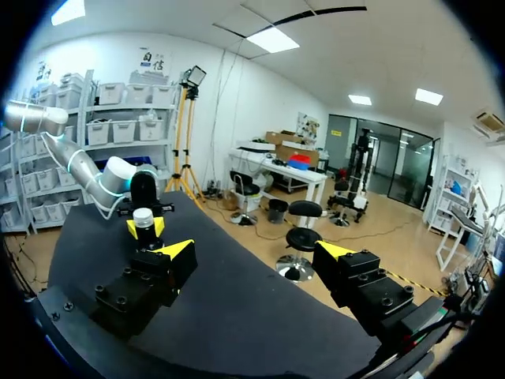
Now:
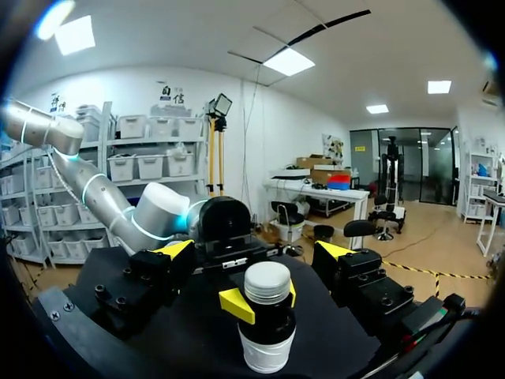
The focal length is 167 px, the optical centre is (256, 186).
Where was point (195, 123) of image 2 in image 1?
[168, 91]
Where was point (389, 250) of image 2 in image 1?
[341, 236]
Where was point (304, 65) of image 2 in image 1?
[288, 45]
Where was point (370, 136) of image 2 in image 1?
[348, 123]
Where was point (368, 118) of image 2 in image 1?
[349, 106]
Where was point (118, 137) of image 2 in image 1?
[97, 103]
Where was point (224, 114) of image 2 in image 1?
[197, 85]
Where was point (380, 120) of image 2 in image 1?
[362, 111]
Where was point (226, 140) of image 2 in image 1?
[198, 108]
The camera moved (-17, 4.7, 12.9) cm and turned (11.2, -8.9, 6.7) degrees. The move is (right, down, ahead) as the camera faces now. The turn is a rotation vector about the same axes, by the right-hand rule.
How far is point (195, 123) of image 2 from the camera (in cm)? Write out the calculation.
Match in image 1: (168, 91)
Lens distortion: too large to triangulate
Depth ~ 164.3 cm
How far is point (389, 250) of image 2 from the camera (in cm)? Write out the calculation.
Match in image 1: (341, 236)
Lens distortion: too large to triangulate
Depth ~ 148.9 cm
